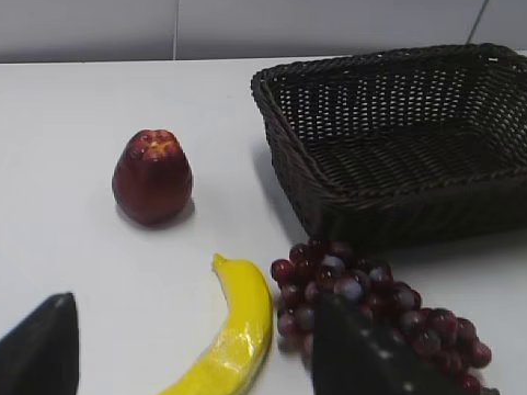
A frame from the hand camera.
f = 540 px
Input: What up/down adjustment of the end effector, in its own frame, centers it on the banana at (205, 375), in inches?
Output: 6.8 in down
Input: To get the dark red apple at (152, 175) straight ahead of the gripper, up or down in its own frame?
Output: Down
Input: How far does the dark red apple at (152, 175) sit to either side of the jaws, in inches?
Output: 1.3 in to the left
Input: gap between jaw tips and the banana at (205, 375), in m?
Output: Approx. 0.262 m
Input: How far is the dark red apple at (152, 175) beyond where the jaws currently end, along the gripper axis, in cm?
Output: Approx. 33.2 cm
